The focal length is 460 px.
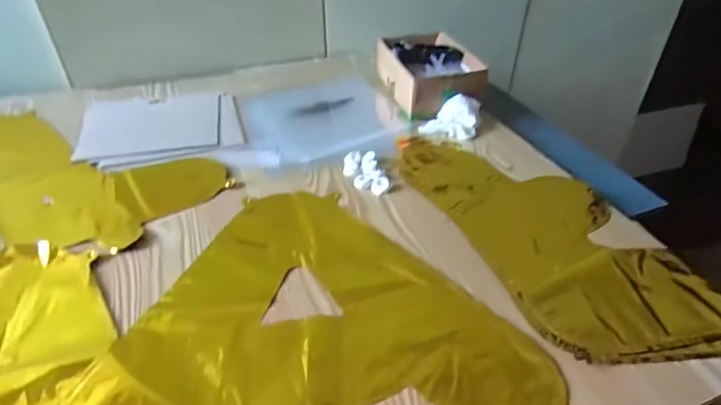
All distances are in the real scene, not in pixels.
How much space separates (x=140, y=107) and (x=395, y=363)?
2.008ft

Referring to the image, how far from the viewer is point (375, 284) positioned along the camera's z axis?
0.46m

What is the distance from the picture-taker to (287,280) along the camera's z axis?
46.8 centimetres

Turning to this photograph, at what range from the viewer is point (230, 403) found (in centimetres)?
36.5

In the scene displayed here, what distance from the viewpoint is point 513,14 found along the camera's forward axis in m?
1.10

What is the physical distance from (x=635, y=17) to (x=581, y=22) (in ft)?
0.46

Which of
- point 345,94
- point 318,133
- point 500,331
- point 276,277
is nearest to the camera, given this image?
point 500,331

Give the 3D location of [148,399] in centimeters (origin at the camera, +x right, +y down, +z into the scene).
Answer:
(-16.6, 15.5, 36.5)

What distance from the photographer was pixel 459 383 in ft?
1.23

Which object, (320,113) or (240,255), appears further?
(320,113)

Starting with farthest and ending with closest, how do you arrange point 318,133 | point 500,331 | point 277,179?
point 318,133 > point 277,179 > point 500,331

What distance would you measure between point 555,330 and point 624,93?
4.088 ft

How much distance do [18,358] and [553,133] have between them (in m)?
0.72

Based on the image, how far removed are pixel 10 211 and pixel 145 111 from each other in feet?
0.87

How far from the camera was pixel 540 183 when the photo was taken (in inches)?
23.11

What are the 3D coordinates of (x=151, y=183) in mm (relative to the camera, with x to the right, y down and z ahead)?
(-271, -24, 601)

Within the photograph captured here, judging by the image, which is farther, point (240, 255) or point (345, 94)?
point (345, 94)

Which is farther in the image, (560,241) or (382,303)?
(560,241)

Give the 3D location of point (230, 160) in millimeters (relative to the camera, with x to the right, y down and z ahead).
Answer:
(-180, -58, 643)

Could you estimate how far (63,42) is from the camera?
792 mm

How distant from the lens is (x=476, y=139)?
695 mm

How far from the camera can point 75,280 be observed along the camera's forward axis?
1.527ft

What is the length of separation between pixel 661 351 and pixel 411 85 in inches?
18.73
